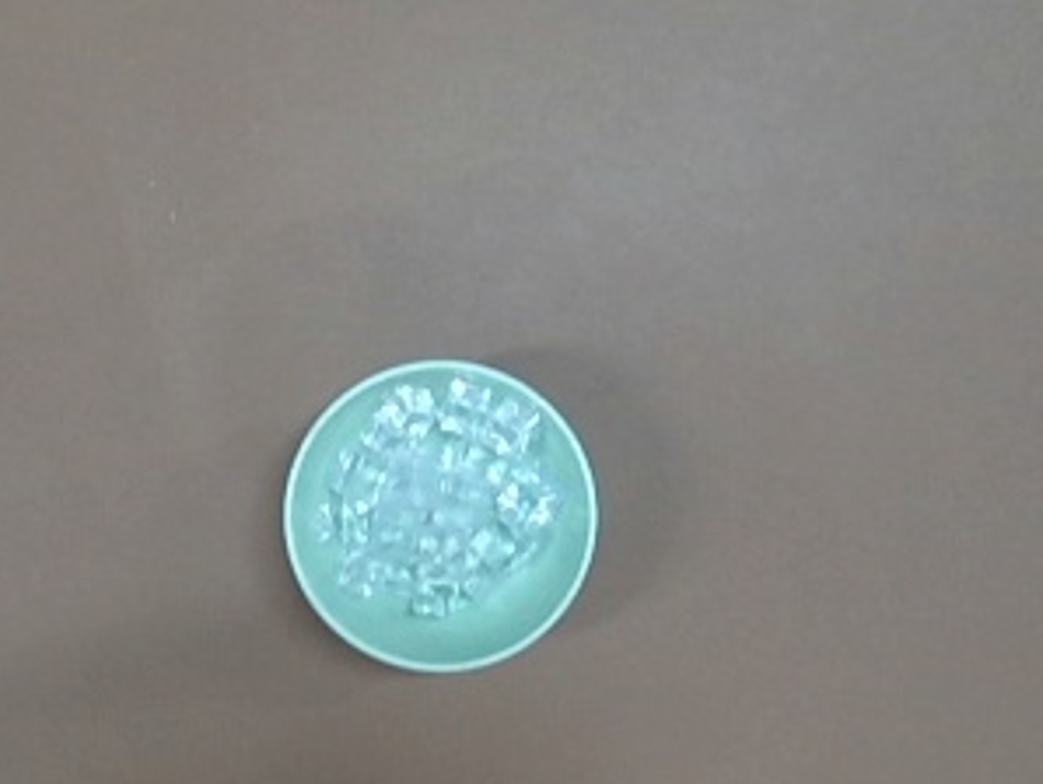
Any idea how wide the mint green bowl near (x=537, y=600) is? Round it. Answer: 5 inches
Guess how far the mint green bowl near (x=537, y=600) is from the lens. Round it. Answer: 24 inches
